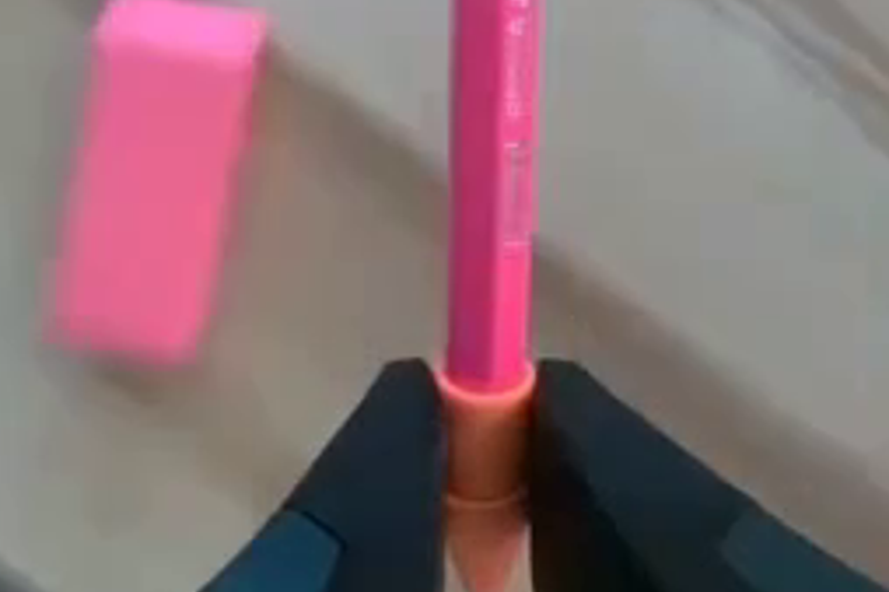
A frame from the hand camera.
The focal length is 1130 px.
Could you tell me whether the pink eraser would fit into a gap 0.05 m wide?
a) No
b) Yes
b) Yes

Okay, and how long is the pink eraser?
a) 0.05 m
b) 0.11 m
a) 0.05 m

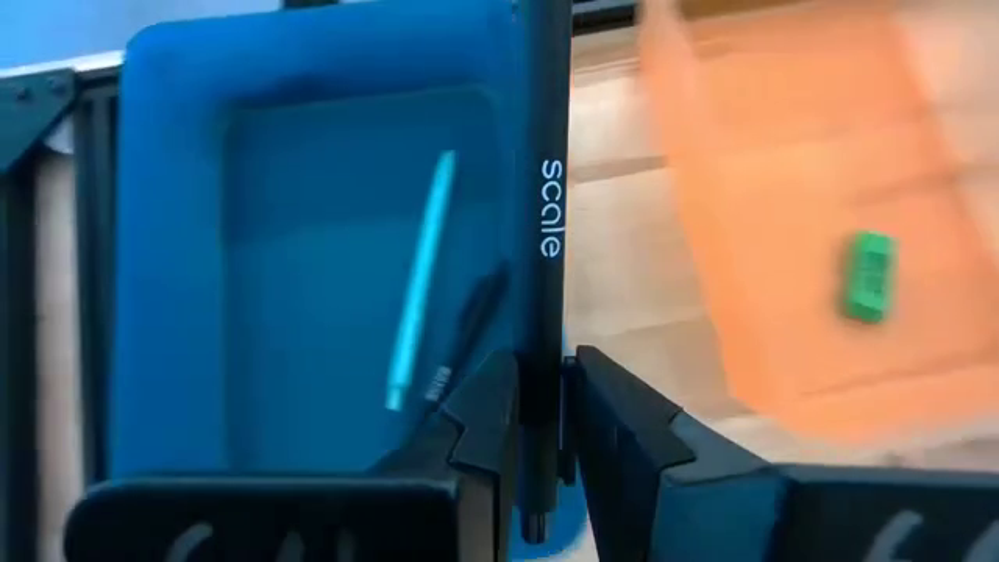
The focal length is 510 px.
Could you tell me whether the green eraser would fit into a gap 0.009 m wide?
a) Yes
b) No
b) No

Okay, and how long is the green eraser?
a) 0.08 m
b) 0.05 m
b) 0.05 m

